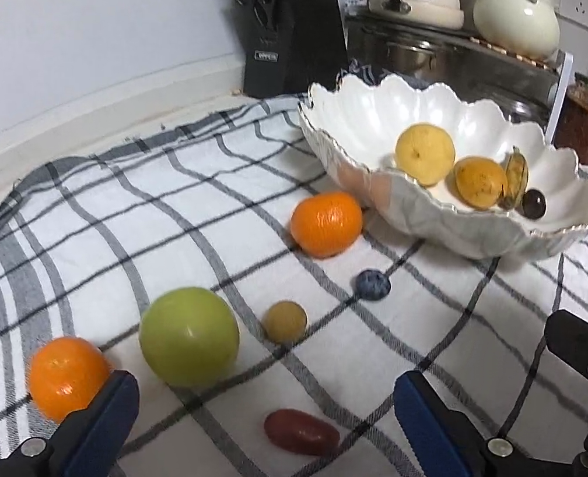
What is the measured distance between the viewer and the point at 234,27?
0.488 m

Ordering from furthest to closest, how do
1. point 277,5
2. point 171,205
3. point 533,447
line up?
point 277,5, point 171,205, point 533,447

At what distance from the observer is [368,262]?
243mm

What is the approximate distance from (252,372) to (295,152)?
0.251 meters

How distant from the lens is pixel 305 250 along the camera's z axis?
0.769ft

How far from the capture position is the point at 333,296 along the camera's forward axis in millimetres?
218

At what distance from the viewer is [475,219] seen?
0.185 metres

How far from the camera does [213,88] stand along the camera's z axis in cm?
50.6

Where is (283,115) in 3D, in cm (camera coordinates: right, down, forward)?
(-1.1, -15.1, 42.4)

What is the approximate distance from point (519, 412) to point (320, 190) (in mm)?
231

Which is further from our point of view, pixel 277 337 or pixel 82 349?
pixel 277 337

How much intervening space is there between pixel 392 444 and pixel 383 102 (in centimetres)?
34.6

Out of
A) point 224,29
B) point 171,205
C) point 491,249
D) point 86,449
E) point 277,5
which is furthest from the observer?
point 224,29

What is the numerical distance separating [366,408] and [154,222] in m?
0.208

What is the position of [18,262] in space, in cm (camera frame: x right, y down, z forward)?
(-22.3, 1.4, 22.9)

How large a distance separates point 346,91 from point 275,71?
0.520 feet

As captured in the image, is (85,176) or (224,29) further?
(224,29)

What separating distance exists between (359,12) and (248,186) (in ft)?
1.595

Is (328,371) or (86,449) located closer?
(86,449)

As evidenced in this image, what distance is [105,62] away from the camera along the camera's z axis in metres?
0.375

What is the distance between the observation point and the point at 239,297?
0.703ft

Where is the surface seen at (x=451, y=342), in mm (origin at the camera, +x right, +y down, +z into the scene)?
(94, 59, 192)

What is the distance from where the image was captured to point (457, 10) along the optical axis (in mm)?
491
